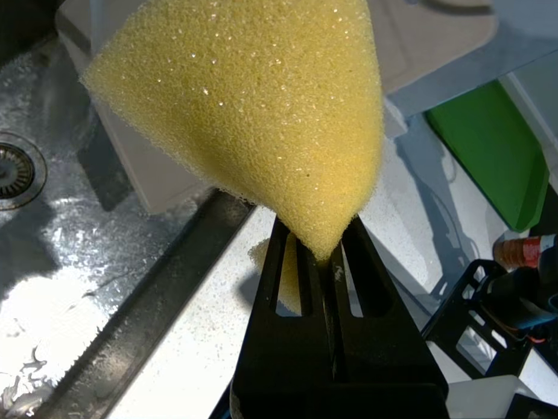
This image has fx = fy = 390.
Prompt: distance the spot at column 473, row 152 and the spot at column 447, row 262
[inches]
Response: Looks like 10.5 in.

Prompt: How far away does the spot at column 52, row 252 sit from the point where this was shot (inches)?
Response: I'd say 22.9 in.

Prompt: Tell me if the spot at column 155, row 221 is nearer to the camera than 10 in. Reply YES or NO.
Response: NO.

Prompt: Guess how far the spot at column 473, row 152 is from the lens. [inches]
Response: Roughly 32.8 in from the viewpoint.

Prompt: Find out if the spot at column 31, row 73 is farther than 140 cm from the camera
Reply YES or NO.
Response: NO.

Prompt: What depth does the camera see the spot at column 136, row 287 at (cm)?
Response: Roughly 62.9 cm.

